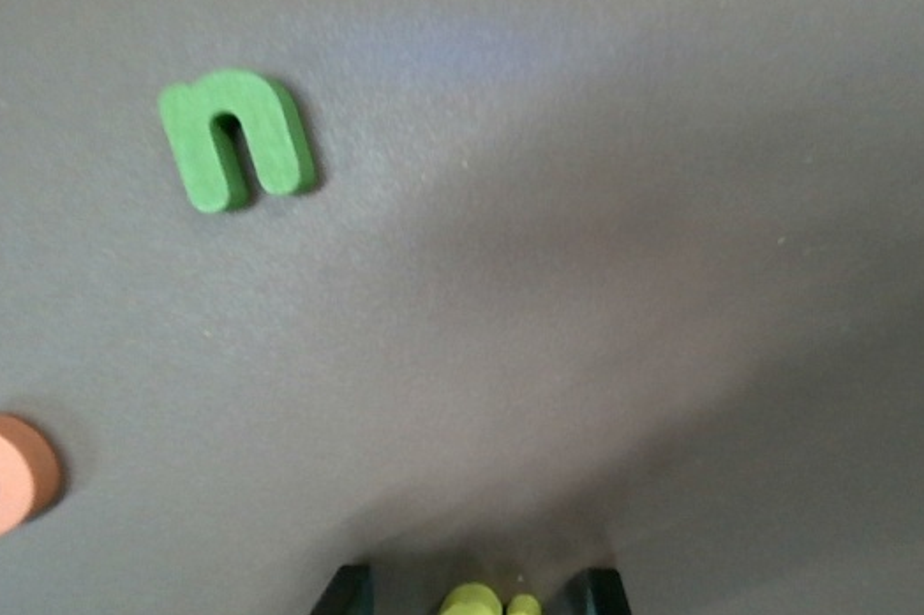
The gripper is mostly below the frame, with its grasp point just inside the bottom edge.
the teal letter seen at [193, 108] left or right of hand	Left.
